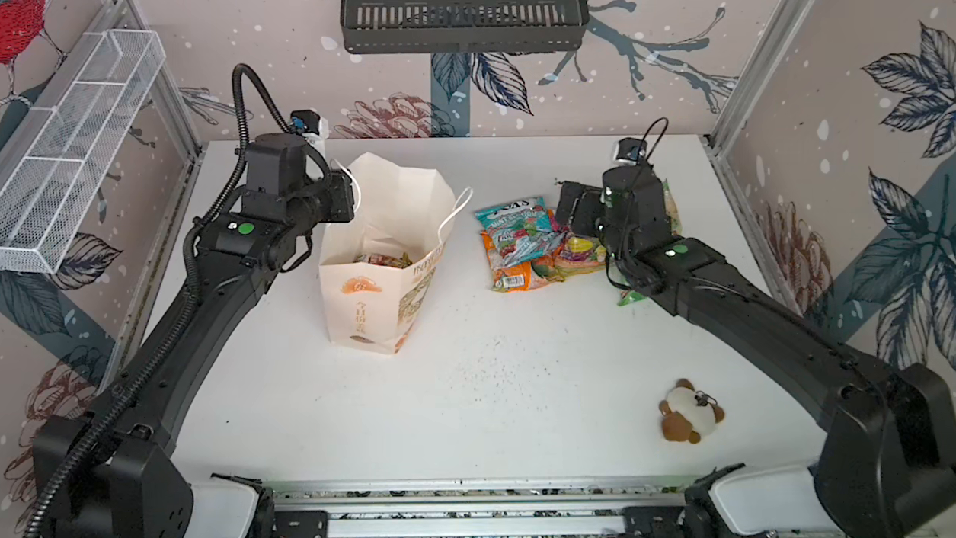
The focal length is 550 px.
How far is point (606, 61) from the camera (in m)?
1.121
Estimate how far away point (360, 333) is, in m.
0.856
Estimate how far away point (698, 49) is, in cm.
109.2
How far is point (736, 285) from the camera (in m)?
0.557
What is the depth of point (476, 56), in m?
1.120
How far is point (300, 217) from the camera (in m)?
0.645
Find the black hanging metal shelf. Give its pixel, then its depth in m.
(391, 11), 0.958 m
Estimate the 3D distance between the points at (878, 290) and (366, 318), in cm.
76.1
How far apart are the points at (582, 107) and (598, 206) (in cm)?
50.3
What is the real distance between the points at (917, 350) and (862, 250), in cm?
15.6
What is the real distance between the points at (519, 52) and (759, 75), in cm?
48.0
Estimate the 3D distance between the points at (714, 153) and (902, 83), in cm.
49.5
